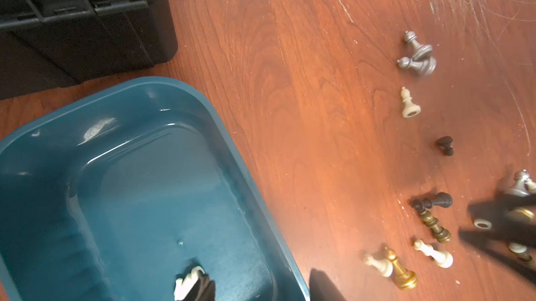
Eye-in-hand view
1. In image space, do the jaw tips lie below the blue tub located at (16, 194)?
Yes.
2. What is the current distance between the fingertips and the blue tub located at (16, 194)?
19.1 cm away.
